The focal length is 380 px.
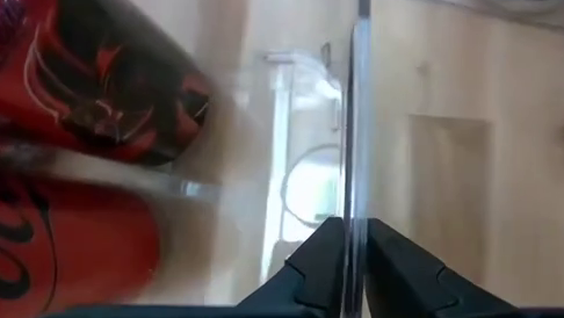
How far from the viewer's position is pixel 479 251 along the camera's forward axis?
0.163 metres

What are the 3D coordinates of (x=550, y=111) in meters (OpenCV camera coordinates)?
(0.127, -0.022, 0.166)

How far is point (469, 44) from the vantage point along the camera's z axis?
0.179 meters

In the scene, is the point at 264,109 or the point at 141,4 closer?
the point at 264,109

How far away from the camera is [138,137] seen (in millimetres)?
165

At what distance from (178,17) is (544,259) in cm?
22.2

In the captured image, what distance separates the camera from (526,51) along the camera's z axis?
0.173 m

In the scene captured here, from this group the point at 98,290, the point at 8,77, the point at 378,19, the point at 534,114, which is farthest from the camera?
the point at 378,19

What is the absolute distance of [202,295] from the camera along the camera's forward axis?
0.186m

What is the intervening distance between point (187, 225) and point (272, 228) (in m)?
0.043

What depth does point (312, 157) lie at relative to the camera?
18.5cm

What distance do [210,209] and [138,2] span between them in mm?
125

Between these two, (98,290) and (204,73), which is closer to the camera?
(98,290)

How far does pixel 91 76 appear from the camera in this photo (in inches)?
5.31

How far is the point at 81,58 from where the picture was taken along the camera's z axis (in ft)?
0.424

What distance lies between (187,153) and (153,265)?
5.7 cm

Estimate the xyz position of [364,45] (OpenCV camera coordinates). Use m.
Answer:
(0.042, -0.056, 0.186)

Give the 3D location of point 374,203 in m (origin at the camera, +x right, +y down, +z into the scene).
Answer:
(0.045, 0.022, 0.177)

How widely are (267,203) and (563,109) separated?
0.149 m

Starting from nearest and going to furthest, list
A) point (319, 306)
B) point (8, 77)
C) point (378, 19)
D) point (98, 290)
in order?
point (319, 306) → point (8, 77) → point (98, 290) → point (378, 19)

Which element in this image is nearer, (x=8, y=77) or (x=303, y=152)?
(x=8, y=77)

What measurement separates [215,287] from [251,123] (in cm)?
8.3

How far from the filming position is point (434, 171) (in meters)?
0.173
